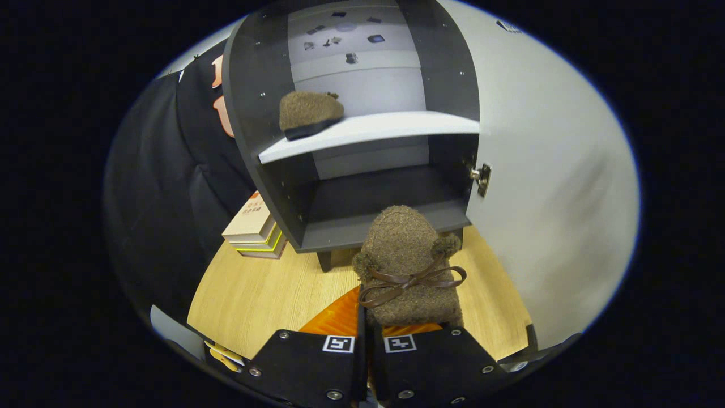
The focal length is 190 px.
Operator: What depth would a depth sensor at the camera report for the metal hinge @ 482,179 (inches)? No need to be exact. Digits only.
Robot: 10
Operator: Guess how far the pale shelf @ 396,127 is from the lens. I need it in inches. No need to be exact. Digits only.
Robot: 8
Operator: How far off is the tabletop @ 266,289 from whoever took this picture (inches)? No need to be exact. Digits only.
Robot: 14
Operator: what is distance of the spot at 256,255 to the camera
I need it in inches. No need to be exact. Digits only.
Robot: 18
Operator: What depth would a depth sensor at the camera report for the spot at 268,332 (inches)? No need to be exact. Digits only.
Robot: 10
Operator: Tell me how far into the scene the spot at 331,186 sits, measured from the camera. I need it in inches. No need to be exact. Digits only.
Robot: 20
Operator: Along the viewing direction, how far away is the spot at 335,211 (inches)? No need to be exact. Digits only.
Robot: 16
